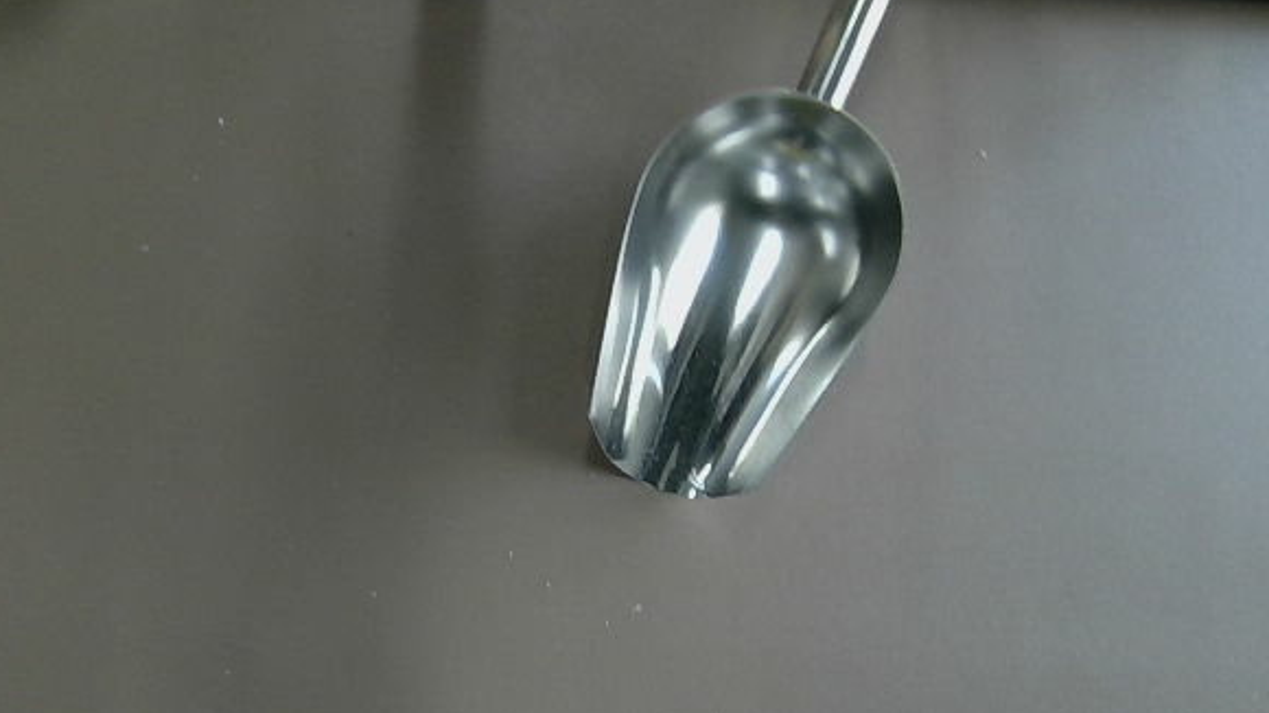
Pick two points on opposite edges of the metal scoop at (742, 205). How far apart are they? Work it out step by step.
Real size ≈ 9.5 cm
Endpoints: (639, 182), (899, 241)
Apparent size = √((899 - 639)² + (241 - 182)²) = 267 px
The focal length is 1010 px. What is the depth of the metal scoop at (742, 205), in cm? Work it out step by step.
Distance from the camera = focal length · real size / apparent size = 1010 · 9.5 / 267 = 35.9 cm
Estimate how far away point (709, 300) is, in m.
0.375
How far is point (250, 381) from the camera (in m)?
0.388
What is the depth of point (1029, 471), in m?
0.401
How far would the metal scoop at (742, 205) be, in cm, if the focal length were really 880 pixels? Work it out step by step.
Distance from the camera = focal length · real size / apparent size = 880 · 9.5 / 267 = 31.3 cm
